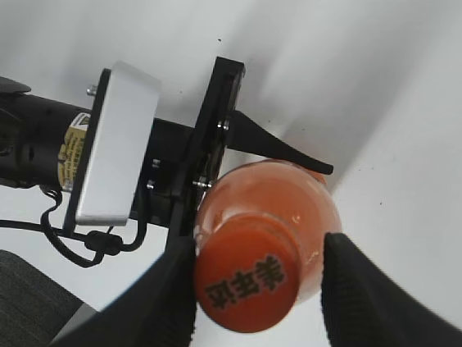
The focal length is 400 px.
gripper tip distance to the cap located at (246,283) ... 17 millimetres
